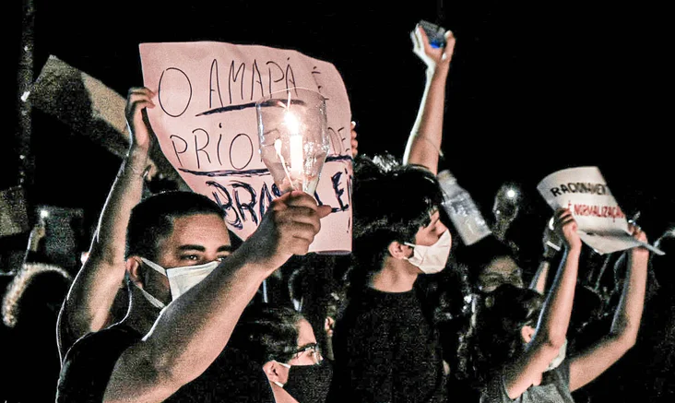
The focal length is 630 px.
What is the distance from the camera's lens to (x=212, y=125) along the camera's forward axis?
8.05 feet

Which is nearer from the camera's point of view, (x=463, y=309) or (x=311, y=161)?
(x=311, y=161)

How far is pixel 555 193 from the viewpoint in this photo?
3.72 metres

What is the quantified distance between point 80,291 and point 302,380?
4.47 feet

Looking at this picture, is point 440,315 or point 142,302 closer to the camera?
point 142,302

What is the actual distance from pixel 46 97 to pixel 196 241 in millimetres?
1123

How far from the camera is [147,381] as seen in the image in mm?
1324

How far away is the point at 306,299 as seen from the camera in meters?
3.95

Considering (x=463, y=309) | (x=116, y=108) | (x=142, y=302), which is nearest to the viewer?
(x=142, y=302)

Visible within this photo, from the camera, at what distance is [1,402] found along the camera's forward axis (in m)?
3.42

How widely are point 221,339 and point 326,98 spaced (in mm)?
1690

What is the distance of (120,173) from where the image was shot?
2.20 meters

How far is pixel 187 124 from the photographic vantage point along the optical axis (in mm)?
2391

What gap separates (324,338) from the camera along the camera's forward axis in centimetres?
395

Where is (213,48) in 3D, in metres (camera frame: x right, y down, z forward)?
(-0.50, -0.62, 2.53)

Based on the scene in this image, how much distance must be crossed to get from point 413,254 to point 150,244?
155cm

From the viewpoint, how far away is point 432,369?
278 cm

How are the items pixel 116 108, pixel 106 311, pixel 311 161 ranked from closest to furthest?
pixel 311 161, pixel 106 311, pixel 116 108

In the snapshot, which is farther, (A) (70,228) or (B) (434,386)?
(A) (70,228)

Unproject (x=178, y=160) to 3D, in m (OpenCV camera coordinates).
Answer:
(-0.60, -0.16, 2.36)

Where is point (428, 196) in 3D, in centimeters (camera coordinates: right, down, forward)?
(43, -2, 301)

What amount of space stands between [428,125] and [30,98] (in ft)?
5.89

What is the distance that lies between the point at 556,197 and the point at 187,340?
9.63 feet
